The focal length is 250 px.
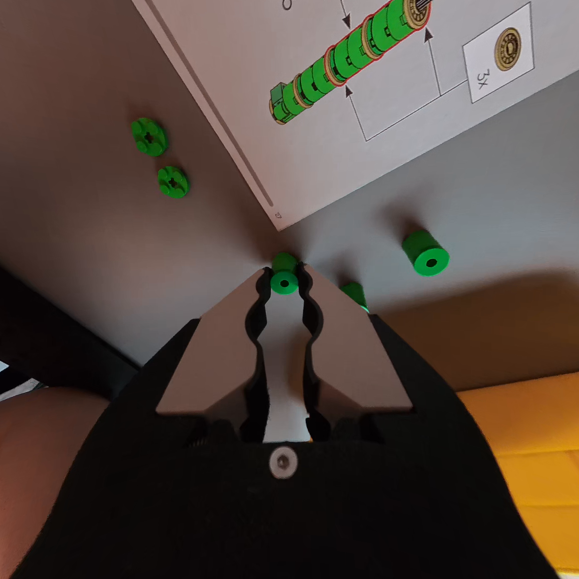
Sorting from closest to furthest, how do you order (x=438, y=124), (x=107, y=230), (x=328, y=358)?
(x=328, y=358), (x=438, y=124), (x=107, y=230)

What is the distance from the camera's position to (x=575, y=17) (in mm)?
87

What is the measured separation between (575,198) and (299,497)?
0.568 feet

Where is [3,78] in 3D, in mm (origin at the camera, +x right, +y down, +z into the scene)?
(-132, -97, 114)

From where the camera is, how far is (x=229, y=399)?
66mm

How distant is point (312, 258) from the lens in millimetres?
153

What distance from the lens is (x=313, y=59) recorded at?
100 millimetres

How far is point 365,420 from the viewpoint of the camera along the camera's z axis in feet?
0.206

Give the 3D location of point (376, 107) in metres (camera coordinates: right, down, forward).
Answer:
(0.037, -0.078, 0.107)

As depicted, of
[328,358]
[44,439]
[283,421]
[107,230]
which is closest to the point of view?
[328,358]

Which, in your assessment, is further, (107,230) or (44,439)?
(44,439)

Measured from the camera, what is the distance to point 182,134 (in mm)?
120

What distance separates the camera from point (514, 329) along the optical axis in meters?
0.167

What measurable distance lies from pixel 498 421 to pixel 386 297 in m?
0.123

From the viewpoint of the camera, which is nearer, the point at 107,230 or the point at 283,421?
the point at 107,230

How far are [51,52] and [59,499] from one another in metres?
0.166

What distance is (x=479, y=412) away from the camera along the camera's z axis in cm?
18.6

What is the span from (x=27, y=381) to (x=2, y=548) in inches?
14.77

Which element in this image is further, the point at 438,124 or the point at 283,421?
the point at 283,421

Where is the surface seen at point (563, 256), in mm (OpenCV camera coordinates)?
(148, -18, 135)

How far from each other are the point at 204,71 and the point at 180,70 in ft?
0.035

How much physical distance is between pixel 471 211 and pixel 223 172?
5.06 inches

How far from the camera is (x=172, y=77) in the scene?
0.108 m
